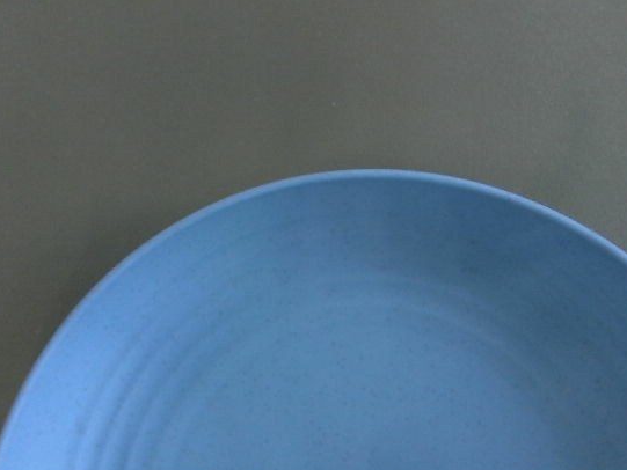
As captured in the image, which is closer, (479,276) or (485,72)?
(479,276)

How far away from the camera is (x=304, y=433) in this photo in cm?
17.4

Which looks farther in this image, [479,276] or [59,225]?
[59,225]

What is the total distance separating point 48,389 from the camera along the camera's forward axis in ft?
0.519

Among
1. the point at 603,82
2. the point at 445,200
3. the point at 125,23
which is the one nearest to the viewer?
the point at 445,200

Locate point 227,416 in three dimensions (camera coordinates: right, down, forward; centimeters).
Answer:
(-2.8, 6.0, 17.7)

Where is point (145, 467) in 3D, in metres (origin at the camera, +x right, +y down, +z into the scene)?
(-0.055, 0.076, 0.174)

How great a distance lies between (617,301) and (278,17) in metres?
0.153

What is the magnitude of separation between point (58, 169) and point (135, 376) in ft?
0.286

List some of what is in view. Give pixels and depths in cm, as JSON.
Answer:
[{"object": "plate", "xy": [285, 345], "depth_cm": 17.9}]

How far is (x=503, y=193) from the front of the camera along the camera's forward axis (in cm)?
15.3

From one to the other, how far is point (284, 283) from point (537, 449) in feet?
0.310

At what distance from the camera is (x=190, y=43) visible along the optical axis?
0.683 ft

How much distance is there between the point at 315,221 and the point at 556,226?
0.070 meters

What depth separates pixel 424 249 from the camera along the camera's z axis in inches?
6.74

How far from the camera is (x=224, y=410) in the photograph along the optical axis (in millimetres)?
178

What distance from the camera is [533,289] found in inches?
6.47

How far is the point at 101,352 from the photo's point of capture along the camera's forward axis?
0.167 metres
